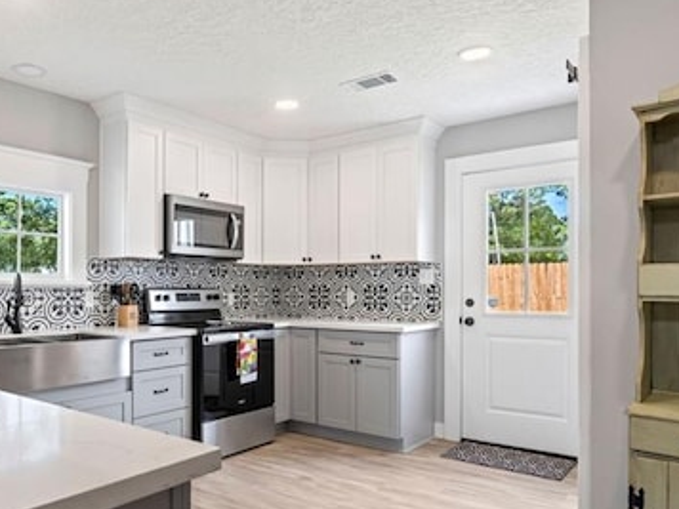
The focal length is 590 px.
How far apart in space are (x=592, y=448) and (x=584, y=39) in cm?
157

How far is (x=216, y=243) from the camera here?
431 cm

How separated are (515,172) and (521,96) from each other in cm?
60

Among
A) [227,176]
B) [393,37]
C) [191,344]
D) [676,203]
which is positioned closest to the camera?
[676,203]

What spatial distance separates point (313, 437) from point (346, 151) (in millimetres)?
2286

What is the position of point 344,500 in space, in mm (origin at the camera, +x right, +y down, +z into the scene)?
(11, 1327, 3191)

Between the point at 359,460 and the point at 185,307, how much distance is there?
1635 mm

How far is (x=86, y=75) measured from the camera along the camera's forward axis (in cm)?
329

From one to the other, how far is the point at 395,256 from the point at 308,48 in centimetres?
194

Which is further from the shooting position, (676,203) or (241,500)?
(241,500)

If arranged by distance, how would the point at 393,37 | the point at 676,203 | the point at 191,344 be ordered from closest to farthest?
1. the point at 676,203
2. the point at 393,37
3. the point at 191,344

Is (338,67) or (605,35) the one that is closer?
(605,35)

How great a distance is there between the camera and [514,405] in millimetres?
4377

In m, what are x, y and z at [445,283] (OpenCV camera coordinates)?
(0.79, 0.22, 4.67)

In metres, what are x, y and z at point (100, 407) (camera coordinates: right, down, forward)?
(-1.35, 0.86, 3.14)

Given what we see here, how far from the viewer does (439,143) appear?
15.6ft

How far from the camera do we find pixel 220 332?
12.8 ft

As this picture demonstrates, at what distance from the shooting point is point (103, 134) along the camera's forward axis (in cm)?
385

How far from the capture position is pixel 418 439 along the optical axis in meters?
4.40

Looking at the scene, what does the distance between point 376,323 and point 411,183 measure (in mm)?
1084

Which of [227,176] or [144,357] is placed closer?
[144,357]

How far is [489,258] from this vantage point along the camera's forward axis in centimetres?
455

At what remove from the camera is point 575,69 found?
10.0ft
